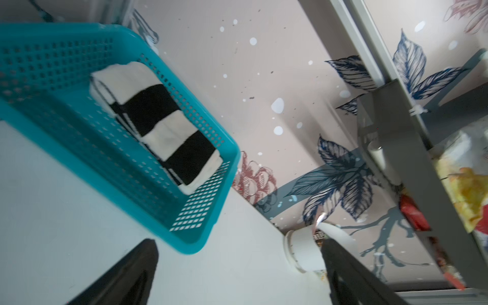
Q: Estimate the camera's range to the roll seen at (155, 124). Use centimeters. Answer in a sentence.
A: As far as I can tell, the roll seen at (155, 124) is 30.3 cm from the camera.
Q: How far left or right should I steer the arm to line up with the roll seen at (155, 124)? Use centimeters. Answer in a sentence.
A: The sideways correction needed to align the end effector with the roll seen at (155, 124) is 15.2 cm left.
